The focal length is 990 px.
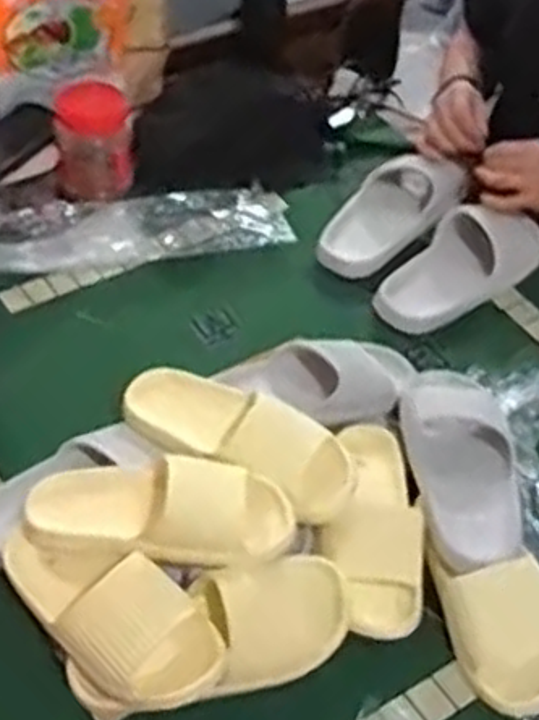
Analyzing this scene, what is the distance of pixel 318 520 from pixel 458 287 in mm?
373

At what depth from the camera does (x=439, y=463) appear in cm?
95.1

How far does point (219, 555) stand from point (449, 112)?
26.75 inches

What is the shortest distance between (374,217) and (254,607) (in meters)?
0.561

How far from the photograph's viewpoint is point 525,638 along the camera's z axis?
0.825m

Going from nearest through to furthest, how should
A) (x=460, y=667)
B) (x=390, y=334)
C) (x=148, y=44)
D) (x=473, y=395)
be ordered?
(x=460, y=667)
(x=473, y=395)
(x=390, y=334)
(x=148, y=44)

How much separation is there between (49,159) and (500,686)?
79.4 cm

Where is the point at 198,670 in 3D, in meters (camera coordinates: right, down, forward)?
(-0.056, 0.245, 0.761)

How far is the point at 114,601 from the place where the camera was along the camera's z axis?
2.559 ft

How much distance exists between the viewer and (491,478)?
0.923 m

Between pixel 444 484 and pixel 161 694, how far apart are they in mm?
341

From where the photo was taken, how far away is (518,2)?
49.71 inches

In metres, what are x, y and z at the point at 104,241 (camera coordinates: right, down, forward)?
(-0.194, -0.136, 1.169)

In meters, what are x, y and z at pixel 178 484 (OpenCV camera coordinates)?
(-0.075, 0.104, 0.809)

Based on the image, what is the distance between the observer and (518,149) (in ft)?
3.888

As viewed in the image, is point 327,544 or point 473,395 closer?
point 327,544

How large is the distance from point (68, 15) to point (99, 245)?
278 mm

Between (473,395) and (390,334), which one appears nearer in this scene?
(473,395)

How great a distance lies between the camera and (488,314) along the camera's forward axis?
1.151 m

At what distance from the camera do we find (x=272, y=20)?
135.8 centimetres

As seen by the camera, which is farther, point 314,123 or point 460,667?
point 314,123

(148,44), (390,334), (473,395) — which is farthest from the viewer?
(148,44)

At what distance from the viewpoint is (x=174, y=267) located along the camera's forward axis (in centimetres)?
116.5
